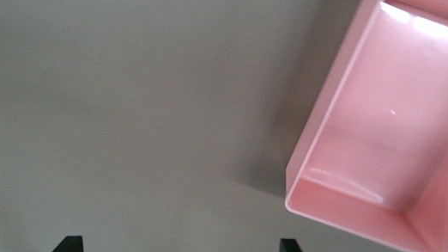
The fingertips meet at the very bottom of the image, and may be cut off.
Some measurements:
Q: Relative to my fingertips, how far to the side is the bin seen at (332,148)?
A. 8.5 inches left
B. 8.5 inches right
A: B
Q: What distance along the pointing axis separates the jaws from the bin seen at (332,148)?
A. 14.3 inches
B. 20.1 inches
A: A
